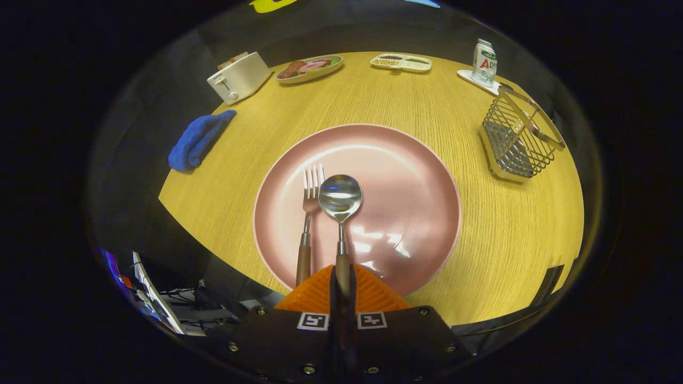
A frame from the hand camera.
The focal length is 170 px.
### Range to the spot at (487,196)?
The spot at (487,196) is at a depth of 5.9 in.

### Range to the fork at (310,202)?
The fork at (310,202) is at a depth of 7.0 in.

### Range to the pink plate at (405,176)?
The pink plate at (405,176) is at a depth of 6.7 in.

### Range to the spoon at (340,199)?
The spoon at (340,199) is at a depth of 6.6 in.

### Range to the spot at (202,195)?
The spot at (202,195) is at a depth of 9.6 in.

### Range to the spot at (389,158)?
The spot at (389,158) is at a depth of 7.1 in.

